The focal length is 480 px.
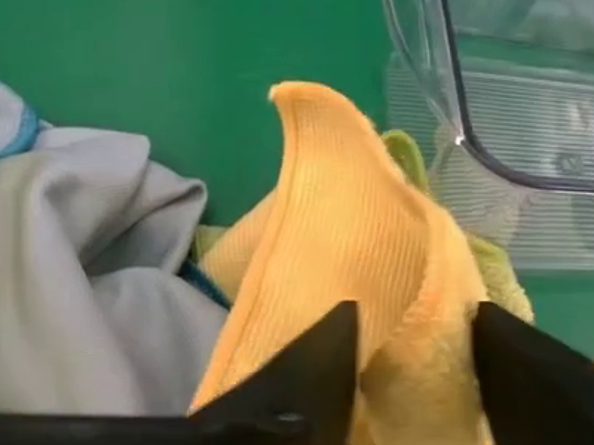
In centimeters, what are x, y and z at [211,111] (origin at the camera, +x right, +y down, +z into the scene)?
(-4.1, -5.4, 24.4)

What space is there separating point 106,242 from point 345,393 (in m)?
0.115

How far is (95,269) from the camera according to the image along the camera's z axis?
168 mm

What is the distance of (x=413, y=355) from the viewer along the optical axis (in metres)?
0.089

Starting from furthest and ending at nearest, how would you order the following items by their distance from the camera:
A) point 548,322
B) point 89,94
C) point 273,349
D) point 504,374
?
point 89,94 > point 548,322 > point 273,349 > point 504,374

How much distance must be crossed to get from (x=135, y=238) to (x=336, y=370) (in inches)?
5.00

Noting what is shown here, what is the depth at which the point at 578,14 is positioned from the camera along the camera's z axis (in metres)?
0.256

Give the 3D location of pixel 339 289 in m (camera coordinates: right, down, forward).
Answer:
(0.011, 0.017, 0.123)

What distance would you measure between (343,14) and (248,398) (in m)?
0.265

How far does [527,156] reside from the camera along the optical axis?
9.79 inches

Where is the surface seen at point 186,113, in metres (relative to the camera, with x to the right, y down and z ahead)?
(-0.052, -0.052, 0.242)

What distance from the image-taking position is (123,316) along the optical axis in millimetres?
133

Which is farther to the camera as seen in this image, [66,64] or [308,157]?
[66,64]

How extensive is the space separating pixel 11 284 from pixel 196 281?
0.201 feet

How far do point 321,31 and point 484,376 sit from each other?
0.232 metres

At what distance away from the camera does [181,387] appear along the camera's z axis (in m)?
0.124

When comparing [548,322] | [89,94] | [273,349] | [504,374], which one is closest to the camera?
[504,374]

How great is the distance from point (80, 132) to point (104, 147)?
0.101ft

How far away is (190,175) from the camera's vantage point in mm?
227

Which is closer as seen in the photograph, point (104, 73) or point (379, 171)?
point (379, 171)

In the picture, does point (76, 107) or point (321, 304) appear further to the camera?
point (76, 107)

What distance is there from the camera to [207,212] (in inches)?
8.62

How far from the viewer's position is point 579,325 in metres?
0.210
